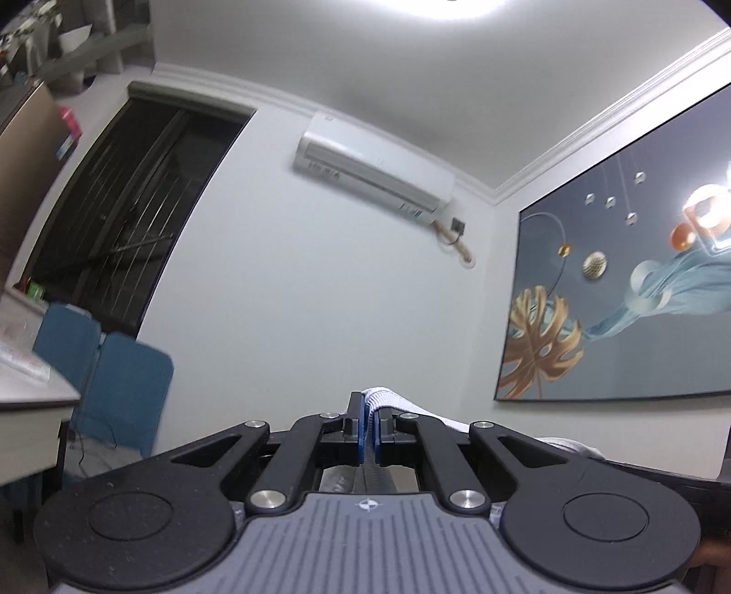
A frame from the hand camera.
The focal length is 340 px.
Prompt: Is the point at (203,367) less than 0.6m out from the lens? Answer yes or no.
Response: no

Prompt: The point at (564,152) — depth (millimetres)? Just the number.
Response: 1373

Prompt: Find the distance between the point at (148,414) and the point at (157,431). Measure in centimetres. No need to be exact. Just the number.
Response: 9

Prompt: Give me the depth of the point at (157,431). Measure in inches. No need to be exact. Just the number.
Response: 47

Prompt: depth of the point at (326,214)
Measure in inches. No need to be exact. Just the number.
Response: 63

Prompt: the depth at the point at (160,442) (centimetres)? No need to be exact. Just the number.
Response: 118

